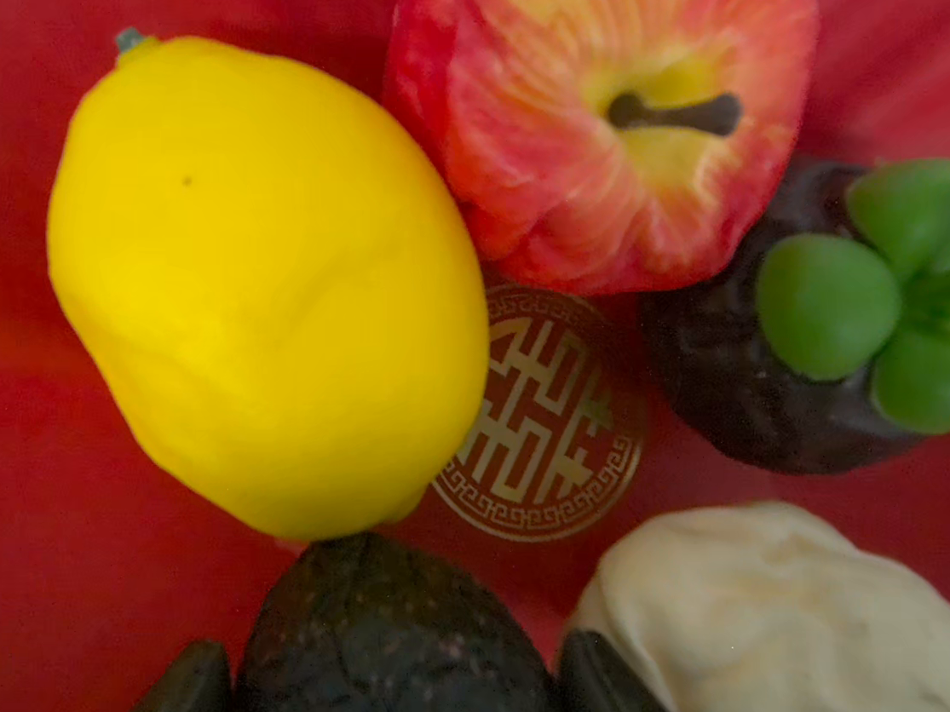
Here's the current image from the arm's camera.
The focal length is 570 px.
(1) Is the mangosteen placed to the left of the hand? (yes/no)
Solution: No.
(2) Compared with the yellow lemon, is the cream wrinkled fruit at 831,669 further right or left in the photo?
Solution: Right.
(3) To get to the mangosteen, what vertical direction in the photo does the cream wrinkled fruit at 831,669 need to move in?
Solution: Up.
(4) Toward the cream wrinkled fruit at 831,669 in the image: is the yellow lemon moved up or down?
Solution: Down.
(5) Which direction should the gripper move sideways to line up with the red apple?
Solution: Right.
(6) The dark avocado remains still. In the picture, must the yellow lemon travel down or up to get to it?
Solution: Down.
